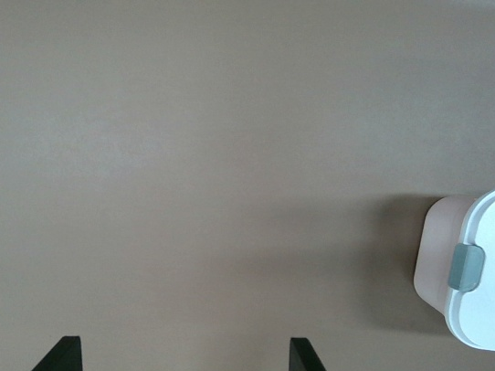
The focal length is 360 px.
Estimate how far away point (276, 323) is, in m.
0.66
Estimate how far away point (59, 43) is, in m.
0.59
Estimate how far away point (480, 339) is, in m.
0.51
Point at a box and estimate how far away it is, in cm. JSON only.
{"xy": [460, 269], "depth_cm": 49.0}
